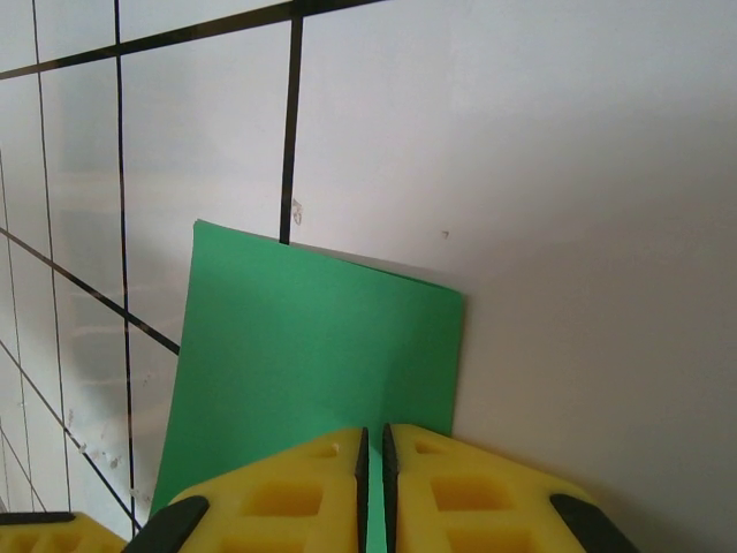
| the green paper near [308, 345] observed depth | 4.3 inches |
| the green paper near [308, 345] lateral side | left |
| tool-frame up/down offset to the green paper near [308, 345] | up: 0.4 inches |
